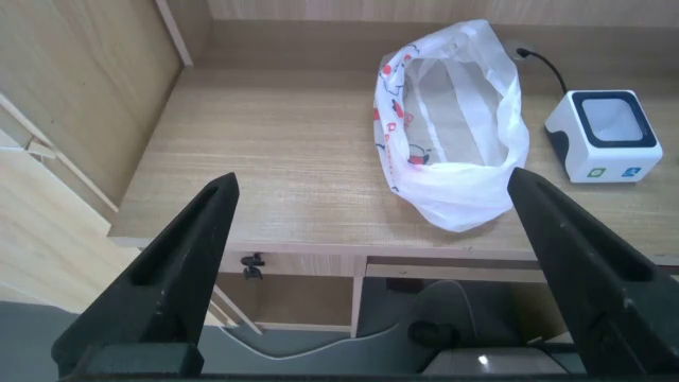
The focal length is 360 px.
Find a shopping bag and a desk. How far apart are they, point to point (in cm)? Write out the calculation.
Shopping bag: pixel (456, 117), depth ≈ 52.9 cm
Desk: pixel (265, 159), depth ≈ 48.6 cm
Difference in the image plane ≈ 28.6 cm
Depth difference = 52.9 - 48.6 = 4.3 cm
Straight-line distance = √(difference in the image plane² + depth difference²) = √(28.6² + 4.3²) = 28.9 cm
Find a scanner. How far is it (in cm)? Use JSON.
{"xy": [603, 134], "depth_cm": 43.7}
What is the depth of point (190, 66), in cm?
59.9
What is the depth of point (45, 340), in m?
1.06
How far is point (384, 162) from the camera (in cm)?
44.5
